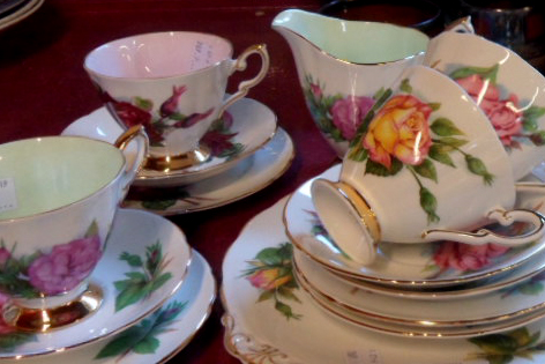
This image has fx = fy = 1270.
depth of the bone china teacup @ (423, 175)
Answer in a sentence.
Measured from the camera, the bone china teacup @ (423, 175) is 21.6 inches away.
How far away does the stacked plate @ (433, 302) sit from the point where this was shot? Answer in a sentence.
The stacked plate @ (433, 302) sits 21.8 inches from the camera.
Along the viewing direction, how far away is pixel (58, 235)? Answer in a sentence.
The camera is separated from pixel (58, 235) by 21.5 inches.
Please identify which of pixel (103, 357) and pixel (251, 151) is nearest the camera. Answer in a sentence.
Between pixel (103, 357) and pixel (251, 151), the lens is nearest to pixel (103, 357).
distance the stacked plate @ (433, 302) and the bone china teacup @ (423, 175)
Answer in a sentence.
The stacked plate @ (433, 302) and the bone china teacup @ (423, 175) are 2.2 inches apart.
